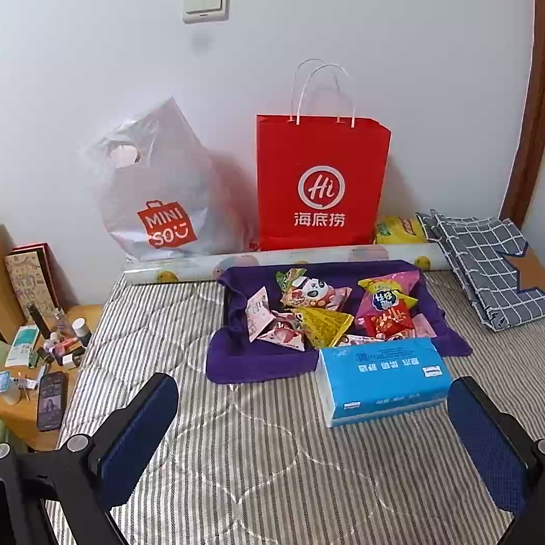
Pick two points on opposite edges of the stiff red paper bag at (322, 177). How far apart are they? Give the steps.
Physical span: about 22.4 cm
Edges: (257, 181), (383, 175)
Apparent span = sqrt((383 - 257)^2 + (181 - 175)^2) = 126 px
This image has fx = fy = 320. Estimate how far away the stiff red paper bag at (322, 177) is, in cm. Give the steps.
Distance = focal length * physical span / apparent span = 320 * 22.4 / 126 = 56.9 cm
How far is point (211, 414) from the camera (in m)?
0.35
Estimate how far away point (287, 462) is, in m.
0.32
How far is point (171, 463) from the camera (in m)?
0.29
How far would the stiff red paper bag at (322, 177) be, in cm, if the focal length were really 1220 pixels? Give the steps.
Distance = focal length * physical span / apparent span = 1220 * 22.4 / 126 = 216.9 cm
